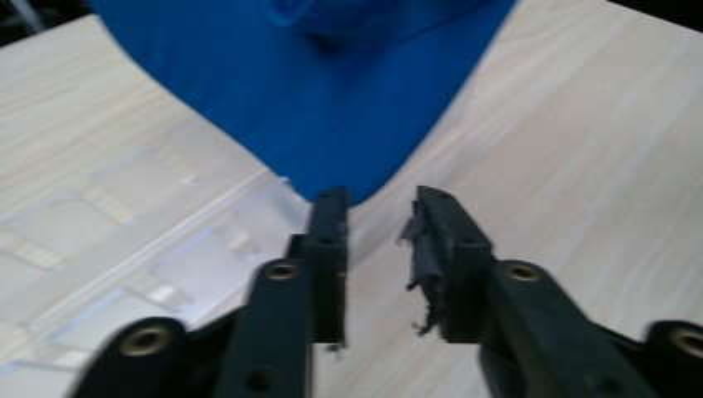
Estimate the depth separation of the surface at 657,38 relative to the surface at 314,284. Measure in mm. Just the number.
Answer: 253
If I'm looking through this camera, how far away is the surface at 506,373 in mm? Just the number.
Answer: 70
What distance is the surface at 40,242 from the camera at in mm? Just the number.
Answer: 171
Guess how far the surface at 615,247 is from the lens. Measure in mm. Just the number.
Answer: 213
